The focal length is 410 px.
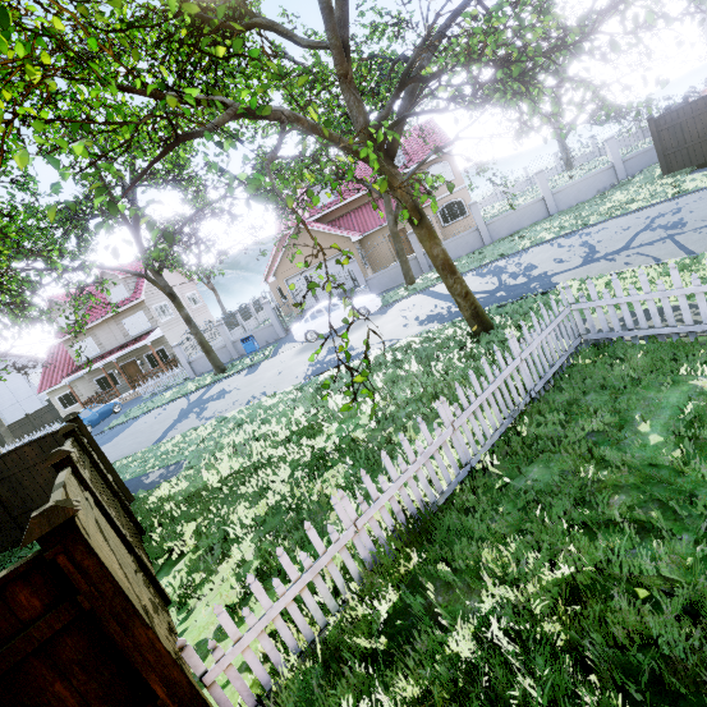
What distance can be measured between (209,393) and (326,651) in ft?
58.4

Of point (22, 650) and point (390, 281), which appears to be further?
point (390, 281)

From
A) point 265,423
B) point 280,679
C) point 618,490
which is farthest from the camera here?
point 265,423

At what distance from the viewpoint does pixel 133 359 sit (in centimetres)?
3217

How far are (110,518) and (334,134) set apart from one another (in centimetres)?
699

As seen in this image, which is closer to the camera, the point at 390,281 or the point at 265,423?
the point at 265,423

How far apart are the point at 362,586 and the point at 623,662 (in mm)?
2259

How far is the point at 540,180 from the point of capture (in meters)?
21.2

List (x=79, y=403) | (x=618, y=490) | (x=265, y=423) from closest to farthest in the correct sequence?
(x=618, y=490)
(x=265, y=423)
(x=79, y=403)

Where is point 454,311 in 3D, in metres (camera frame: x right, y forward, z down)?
(3.37, 13.52, -1.43)

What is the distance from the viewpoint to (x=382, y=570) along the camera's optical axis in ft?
14.0

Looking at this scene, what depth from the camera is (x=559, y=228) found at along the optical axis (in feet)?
58.3

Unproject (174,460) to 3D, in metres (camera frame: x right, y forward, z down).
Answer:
(-5.21, 12.16, 3.10)

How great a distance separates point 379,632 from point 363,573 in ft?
1.71

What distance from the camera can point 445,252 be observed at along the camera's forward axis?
9545 millimetres

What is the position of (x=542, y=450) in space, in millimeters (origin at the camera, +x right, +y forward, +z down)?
(2338, 5087, 1186)

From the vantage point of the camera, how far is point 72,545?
114 inches

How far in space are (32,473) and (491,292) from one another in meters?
13.9

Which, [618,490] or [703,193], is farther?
[703,193]

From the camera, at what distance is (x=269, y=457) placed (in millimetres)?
8664

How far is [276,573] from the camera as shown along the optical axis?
5.33m

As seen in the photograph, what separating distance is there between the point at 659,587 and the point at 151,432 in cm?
1831

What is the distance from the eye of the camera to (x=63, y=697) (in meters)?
2.92
